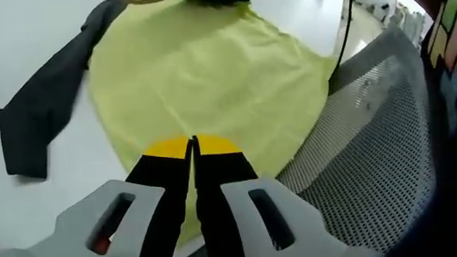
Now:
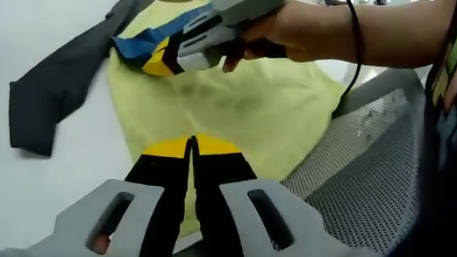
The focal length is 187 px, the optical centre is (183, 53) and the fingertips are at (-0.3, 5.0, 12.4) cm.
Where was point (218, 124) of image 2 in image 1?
[207, 119]
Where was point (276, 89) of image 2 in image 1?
[262, 73]
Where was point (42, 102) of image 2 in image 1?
[30, 124]
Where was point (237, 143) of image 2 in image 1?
[229, 135]
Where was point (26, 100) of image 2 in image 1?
[15, 125]
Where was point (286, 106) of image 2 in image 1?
[275, 89]
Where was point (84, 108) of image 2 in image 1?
[71, 124]
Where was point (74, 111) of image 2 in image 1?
[62, 129]
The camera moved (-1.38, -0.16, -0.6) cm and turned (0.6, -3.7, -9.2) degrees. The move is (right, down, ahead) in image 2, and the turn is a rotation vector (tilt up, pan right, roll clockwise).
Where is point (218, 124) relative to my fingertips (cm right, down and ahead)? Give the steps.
Same point in image 1: (207, 119)
Lens distortion: too large to triangulate
Depth ≈ 20.0 cm
Right of the camera ≈ 4.0 cm
Down from the camera ≈ 8.2 cm
Offset = (right, down, depth) - fingertips = (4.0, 8.2, 20.0) - (-0.3, 5.0, 12.4) = (4.3, 3.2, 7.6) cm
Between the fingers? no
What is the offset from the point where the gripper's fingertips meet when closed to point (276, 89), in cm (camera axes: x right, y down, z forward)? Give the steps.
Same point in image 1: (262, 73)
Lens distortion: too large to triangulate
Depth ≈ 24.9 cm
Right of the camera ≈ 13.7 cm
Down from the camera ≈ 5.4 cm
Offset = (right, down, depth) - fingertips = (13.7, 5.4, 24.9) - (-0.3, 5.0, 12.4) = (14.0, 0.4, 12.5) cm
Between the fingers? no
